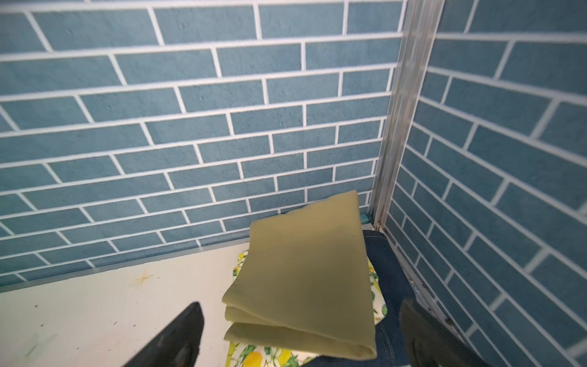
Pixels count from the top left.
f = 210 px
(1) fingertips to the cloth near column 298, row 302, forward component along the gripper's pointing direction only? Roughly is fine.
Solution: Along the gripper's pointing direction, the cloth near column 298, row 302 lies ahead of the fingertips by 11 cm.
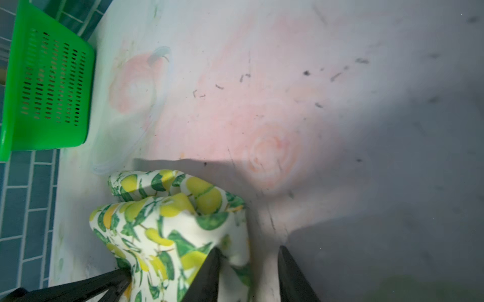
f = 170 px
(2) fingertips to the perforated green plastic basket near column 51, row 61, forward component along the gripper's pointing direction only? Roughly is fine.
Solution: Along the gripper's pointing direction, the perforated green plastic basket near column 51, row 61 lies ahead of the fingertips by 26 cm.
